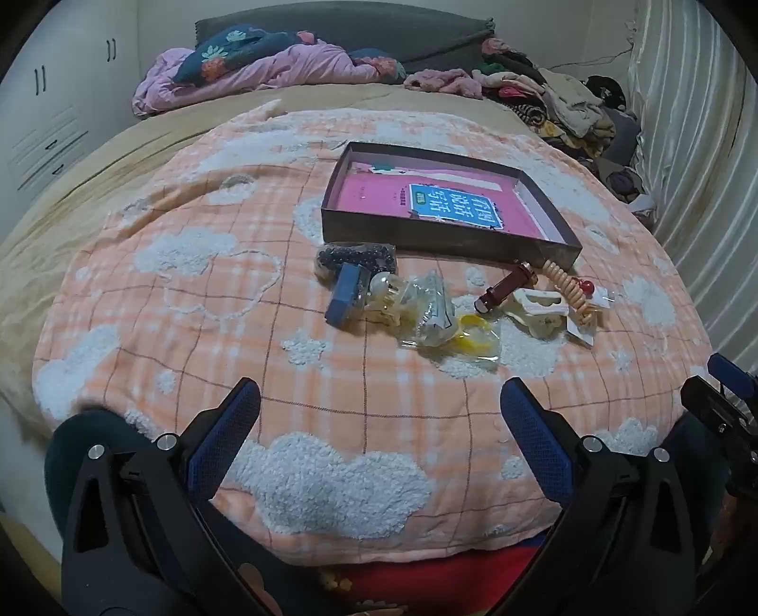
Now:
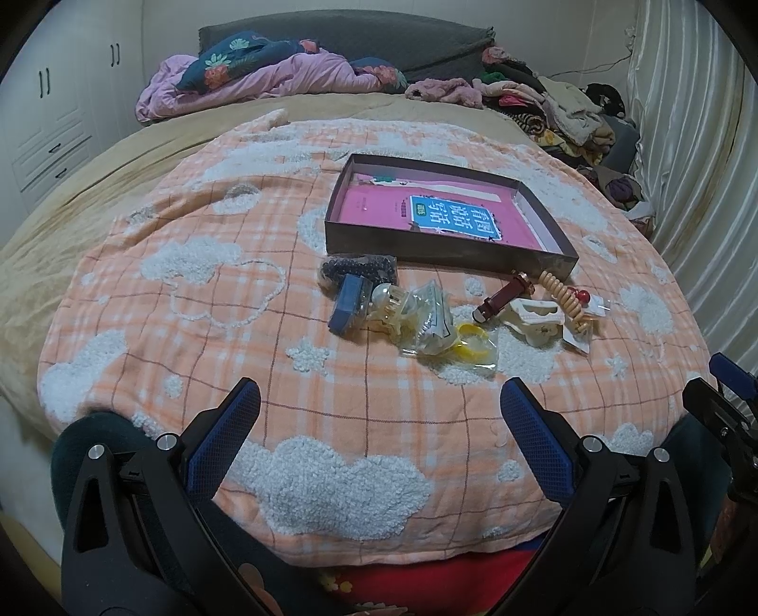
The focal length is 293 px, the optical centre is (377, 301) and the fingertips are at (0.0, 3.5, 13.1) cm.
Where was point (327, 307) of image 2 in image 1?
[324, 298]
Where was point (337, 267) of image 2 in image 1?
[333, 255]
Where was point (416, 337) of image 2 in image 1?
[416, 328]
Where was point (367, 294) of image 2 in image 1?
[365, 284]
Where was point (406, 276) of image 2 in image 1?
[406, 265]
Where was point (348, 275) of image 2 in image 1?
[346, 264]
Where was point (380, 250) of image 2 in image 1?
[378, 239]
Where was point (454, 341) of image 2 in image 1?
[456, 333]
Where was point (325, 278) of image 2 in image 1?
[321, 268]
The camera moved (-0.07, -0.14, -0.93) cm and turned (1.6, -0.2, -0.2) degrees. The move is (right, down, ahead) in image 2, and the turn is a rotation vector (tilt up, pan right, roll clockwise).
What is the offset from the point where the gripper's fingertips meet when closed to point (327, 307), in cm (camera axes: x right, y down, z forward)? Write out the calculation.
In image 1: (324, 298)
Lens distortion: small
With the camera's turn undone = (324, 298) rotated by (-1.6, 0.2, 0.2) degrees = (325, 306)
Parallax in x = 325 − 327 = -2 px, too small to triangulate
Depth ≈ 26.2 cm
Right of the camera = (x − centre x) × depth ÷ focal length = (327 − 377) × 26.2 ÷ 293 = -4.5 cm
Down from the camera = (y − centre y) × depth ÷ focal length = (307 − 301) × 26.2 ÷ 293 = 0.5 cm
From the fingertips = (right, down, depth) − fingertips = (-4.5, 0.5, 26.2) − (0.0, 3.5, 13.1) = (-4.5, -3.0, 13.1) cm
Between the fingers? no
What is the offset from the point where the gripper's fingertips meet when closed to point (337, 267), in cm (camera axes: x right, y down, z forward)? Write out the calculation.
In image 1: (333, 255)
Lens distortion: small
With the camera's turn undone = (333, 255) rotated by (-1.6, 0.2, 0.2) degrees = (334, 263)
Parallax in y = 263 − 267 = -4 px, too small to triangulate
Depth ≈ 25.7 cm
Right of the camera = (x − centre x) × depth ÷ focal length = (337 − 377) × 25.7 ÷ 293 = -3.5 cm
Down from the camera = (y − centre y) × depth ÷ focal length = (267 − 301) × 25.7 ÷ 293 = -3.0 cm
From the fingertips = (right, down, depth) − fingertips = (-3.5, -3.0, 25.7) − (0.0, 3.5, 13.1) = (-3.5, -6.5, 12.6) cm
Between the fingers? no
